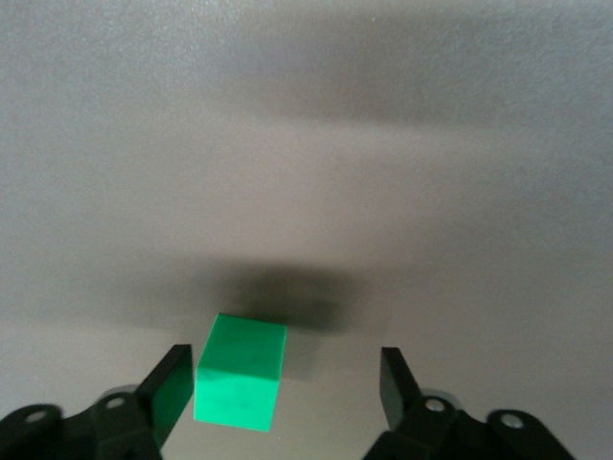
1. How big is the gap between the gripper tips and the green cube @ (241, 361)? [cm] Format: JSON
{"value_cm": 2.3}
